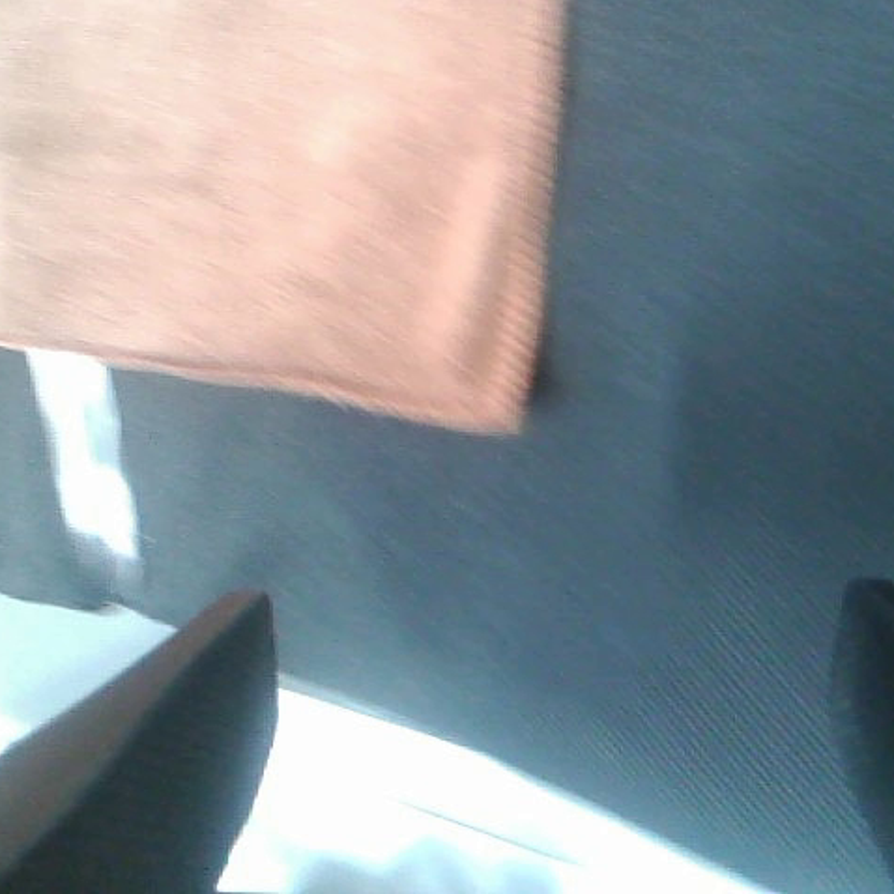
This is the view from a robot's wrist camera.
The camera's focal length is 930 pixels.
Must the jaws be moved left so they line up with the towel at x=288, y=193?
Yep
How much approach distance remains between the fingertips and the towel at x=288, y=193, in cm? Digits only.
12.6
In the robot's wrist image, does the tool tip move up or down to aim at the towel at x=288, y=193?
up
